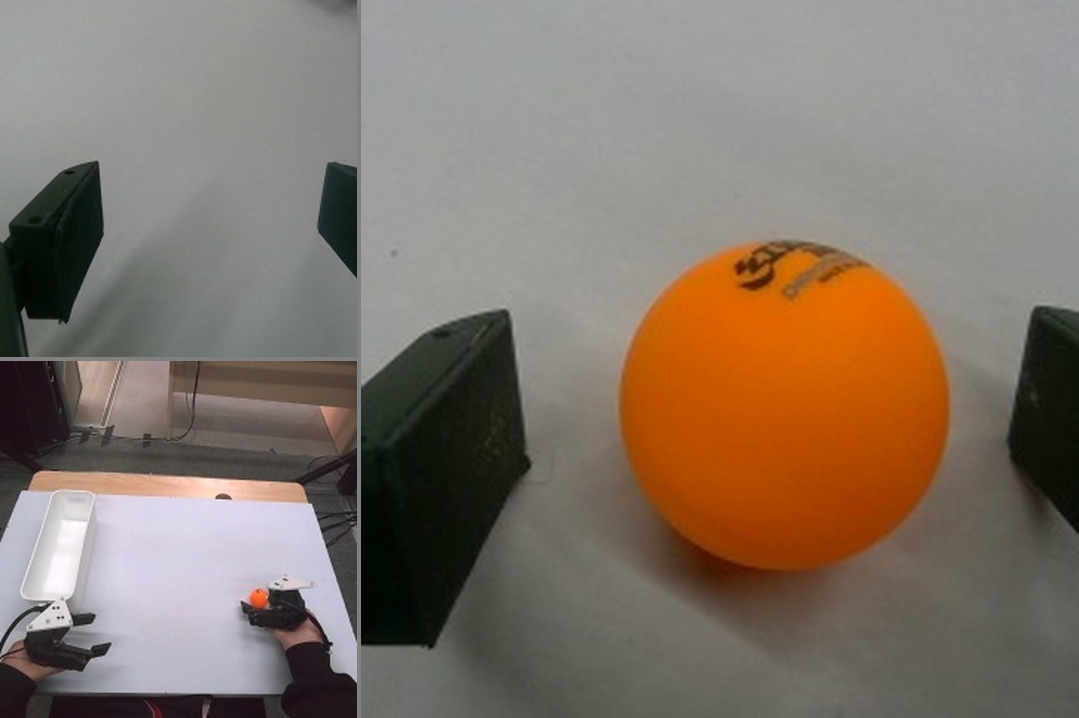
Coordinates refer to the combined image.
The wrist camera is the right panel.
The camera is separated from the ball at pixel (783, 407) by 2.9 in.
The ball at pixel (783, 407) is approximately 1.6 in in width.
